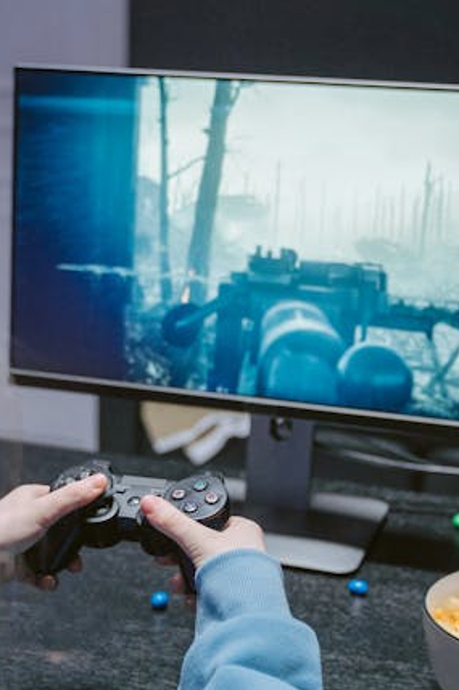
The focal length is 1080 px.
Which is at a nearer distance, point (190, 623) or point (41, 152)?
point (190, 623)

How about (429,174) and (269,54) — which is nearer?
(429,174)

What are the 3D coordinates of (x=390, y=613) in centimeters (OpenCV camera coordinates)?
(15, 25, 100)

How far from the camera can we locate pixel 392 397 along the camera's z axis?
3.61 feet

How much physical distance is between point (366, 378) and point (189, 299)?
203 mm

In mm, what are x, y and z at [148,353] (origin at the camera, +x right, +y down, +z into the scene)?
(-86, 10, 1153)

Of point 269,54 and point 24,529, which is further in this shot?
point 269,54

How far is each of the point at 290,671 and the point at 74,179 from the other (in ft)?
2.24

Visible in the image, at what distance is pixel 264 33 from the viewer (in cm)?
223

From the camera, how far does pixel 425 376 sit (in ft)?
3.56

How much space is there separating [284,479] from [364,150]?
37 centimetres

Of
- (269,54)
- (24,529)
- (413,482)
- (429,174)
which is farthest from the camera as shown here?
(269,54)

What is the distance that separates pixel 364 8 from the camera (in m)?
2.17

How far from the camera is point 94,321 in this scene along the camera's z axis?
116cm

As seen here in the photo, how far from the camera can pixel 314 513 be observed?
1.20 m

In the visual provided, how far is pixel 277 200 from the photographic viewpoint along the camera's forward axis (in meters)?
1.11

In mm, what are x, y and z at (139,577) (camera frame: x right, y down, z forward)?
(-89, 230, 1053)

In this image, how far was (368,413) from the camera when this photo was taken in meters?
1.10

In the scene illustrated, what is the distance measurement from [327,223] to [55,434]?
5.23 ft

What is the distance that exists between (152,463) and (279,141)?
17.6 inches

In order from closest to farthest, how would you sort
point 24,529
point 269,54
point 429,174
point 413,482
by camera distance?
point 24,529 < point 429,174 < point 413,482 < point 269,54

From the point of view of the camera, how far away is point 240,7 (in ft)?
7.32

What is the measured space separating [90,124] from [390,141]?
310 millimetres
